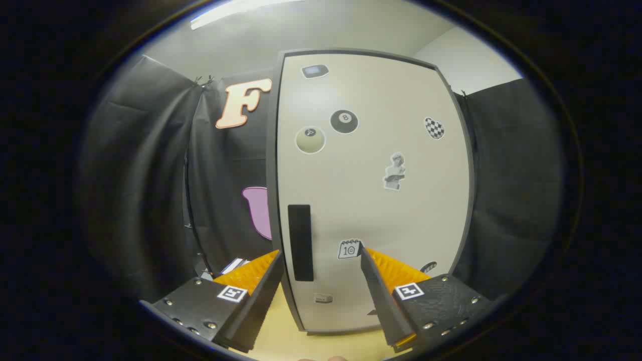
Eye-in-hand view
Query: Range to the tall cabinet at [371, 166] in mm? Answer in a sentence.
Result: The distance from the camera to the tall cabinet at [371, 166] is 229 mm.
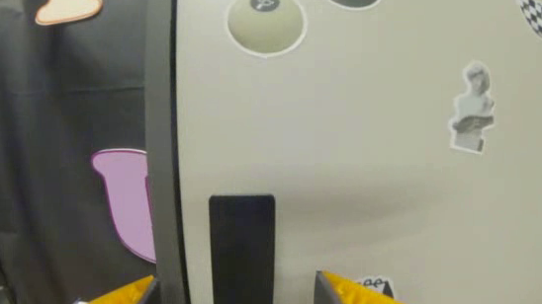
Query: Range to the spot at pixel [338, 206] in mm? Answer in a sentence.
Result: The distance from the camera to the spot at pixel [338, 206] is 170 mm.
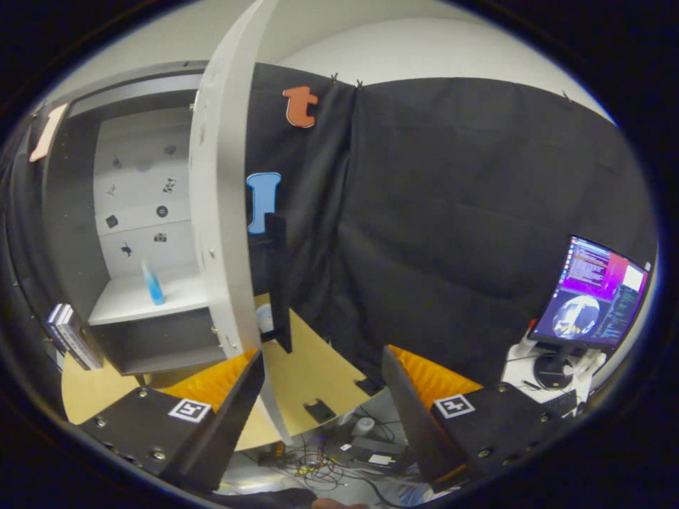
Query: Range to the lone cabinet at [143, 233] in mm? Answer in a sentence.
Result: The distance from the camera to the lone cabinet at [143, 233] is 525 mm.
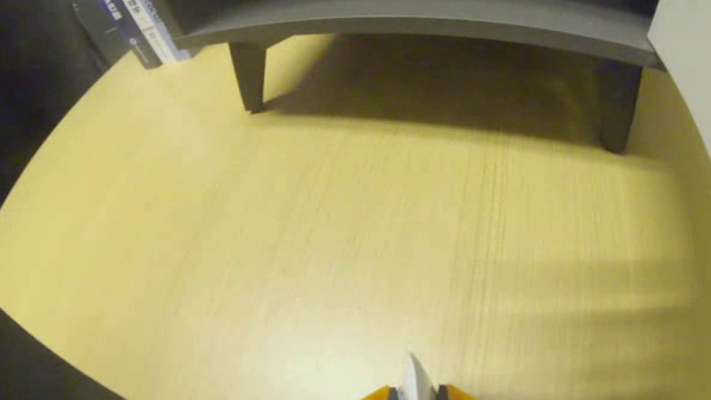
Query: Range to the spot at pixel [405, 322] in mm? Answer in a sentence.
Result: The distance from the camera to the spot at pixel [405, 322] is 223 mm.
